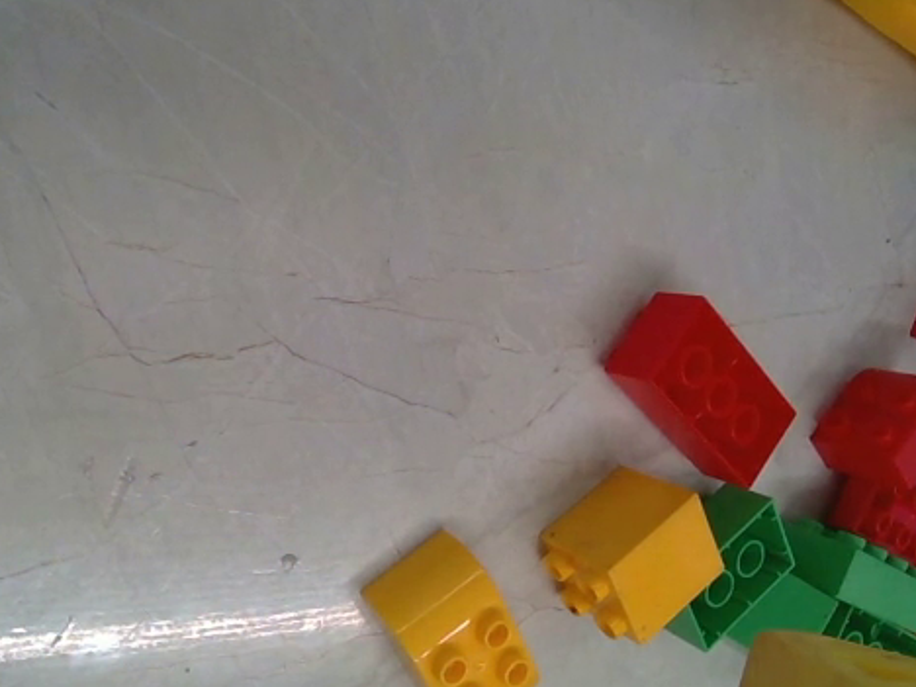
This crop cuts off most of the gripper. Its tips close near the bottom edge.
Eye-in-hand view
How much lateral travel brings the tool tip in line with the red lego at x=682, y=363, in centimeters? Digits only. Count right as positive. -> 9.9
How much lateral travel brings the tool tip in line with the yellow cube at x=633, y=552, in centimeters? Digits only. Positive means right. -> 8.1
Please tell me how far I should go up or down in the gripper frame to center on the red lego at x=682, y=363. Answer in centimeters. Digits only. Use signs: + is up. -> -2.3
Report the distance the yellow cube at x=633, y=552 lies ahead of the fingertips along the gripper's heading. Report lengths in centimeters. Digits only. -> 11.0
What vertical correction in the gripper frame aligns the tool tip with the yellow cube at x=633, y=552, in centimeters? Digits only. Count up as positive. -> -6.9
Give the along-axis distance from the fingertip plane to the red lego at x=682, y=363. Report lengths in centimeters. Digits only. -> 14.1
